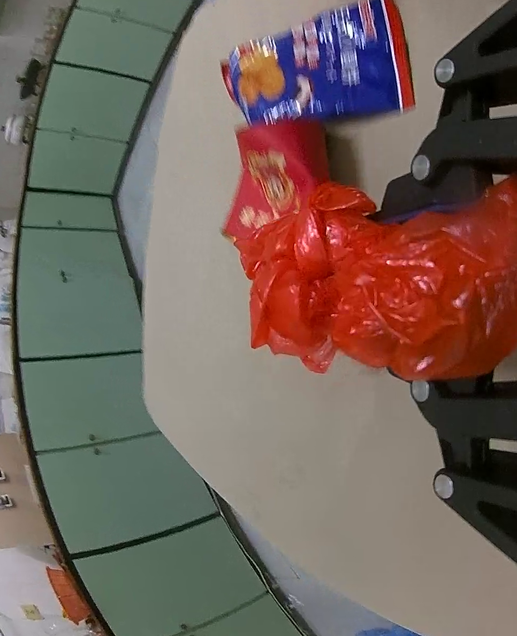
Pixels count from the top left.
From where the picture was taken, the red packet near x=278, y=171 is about 16.5 centimetres away.
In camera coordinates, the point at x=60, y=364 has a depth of 136.0 centimetres.
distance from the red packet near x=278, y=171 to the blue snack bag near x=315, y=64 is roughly 8.1 centimetres
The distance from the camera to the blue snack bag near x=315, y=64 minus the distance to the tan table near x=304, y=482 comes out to -7.0 centimetres.
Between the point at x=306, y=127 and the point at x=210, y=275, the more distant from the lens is the point at x=210, y=275.
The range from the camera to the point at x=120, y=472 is 121.9 centimetres.
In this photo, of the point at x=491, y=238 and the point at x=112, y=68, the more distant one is the point at x=112, y=68.
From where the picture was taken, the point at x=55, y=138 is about 167.8 centimetres away.
